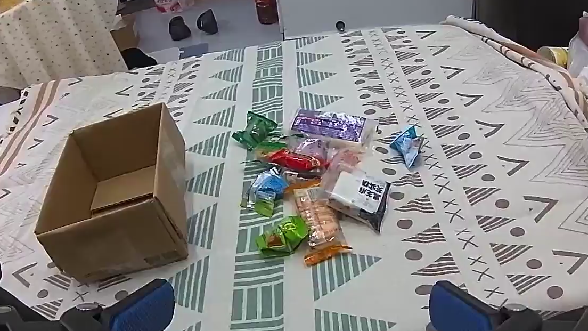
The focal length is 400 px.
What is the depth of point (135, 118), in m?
0.51
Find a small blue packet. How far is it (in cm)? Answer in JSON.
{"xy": [409, 142], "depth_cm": 49.8}
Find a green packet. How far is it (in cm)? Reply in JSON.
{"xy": [282, 240], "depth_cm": 41.2}
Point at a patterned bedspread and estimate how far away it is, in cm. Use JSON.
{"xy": [512, 207], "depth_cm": 41.2}
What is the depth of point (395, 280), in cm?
37.1
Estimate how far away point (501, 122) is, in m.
0.53
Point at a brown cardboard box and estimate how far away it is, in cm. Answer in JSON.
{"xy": [101, 238], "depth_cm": 37.1}
